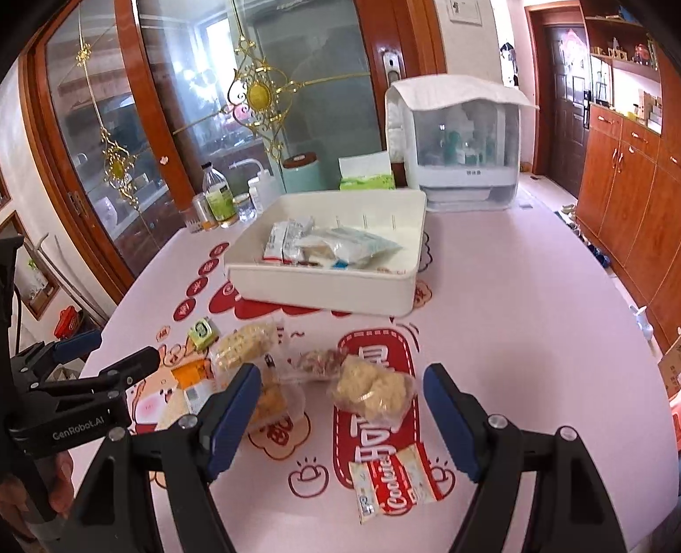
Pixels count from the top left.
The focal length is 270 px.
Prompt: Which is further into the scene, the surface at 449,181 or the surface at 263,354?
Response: surface at 449,181

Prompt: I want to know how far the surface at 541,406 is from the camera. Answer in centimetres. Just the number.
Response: 21.8

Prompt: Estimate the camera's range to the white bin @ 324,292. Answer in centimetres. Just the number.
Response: 36.7

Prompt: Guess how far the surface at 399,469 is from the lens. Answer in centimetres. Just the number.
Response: 20.7

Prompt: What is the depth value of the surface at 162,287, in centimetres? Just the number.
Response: 55.4

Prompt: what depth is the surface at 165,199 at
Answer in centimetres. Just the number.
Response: 156.6

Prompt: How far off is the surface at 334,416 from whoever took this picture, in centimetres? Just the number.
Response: 27.4

